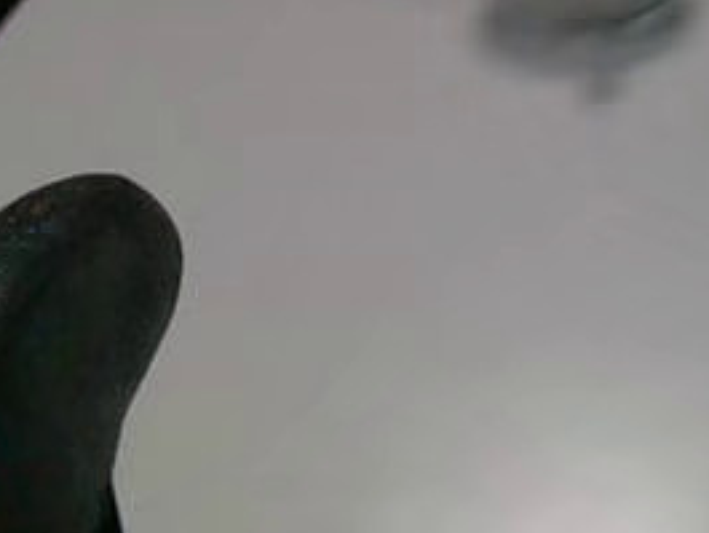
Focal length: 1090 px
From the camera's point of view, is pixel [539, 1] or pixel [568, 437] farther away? I think pixel [539, 1].
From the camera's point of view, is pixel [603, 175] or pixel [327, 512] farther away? I think pixel [603, 175].
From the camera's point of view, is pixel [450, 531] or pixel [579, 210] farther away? I think pixel [579, 210].
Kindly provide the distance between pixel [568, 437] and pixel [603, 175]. Approximately 115 millimeters.
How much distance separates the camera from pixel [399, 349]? The camera is 329 millimeters from pixel [399, 349].
